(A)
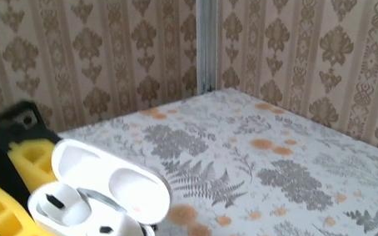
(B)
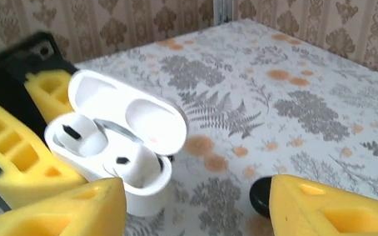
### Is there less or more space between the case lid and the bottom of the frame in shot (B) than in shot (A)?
more

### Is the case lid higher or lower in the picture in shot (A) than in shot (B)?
lower

